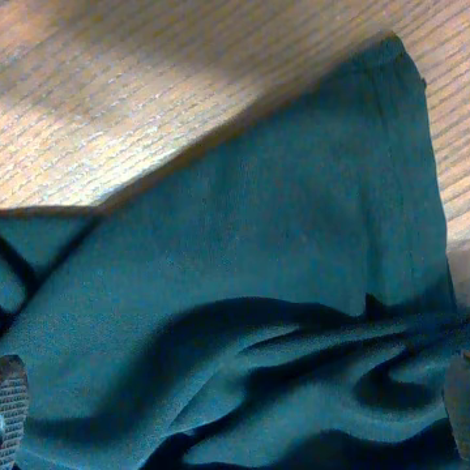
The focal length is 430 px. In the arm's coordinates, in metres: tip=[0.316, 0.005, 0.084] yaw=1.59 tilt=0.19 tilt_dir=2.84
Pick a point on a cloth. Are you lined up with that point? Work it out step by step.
Cloth: pixel (234, 325)
Going straight down, the gripper lands at: (220, 265)
Offset right in the picture: about 0.006 m
Offset up in the picture: about -0.027 m
Picture right, in the arm's axes = (cos(yaw), sin(yaw)) = (cos(1.59), sin(1.59)) = (-0.019, 1.000)
Picture up, in the arm's axes = (-sin(yaw), cos(yaw)) = (-1.000, -0.019)
Move = offset right * picture right + offset up * picture up = 0.006 * (-0.019, 1.000) + (-0.027) * (-1.000, -0.019) = (0.027, 0.007) m
Goal = tip + move = (0.316, 0.005) + (0.027, 0.007) = (0.343, 0.012) m
Length of the move = sqrt(0.027^2 + 0.007^2) = 0.028 m
Lined up (within 0.02 m)? 0.028 >= 0.02, so no
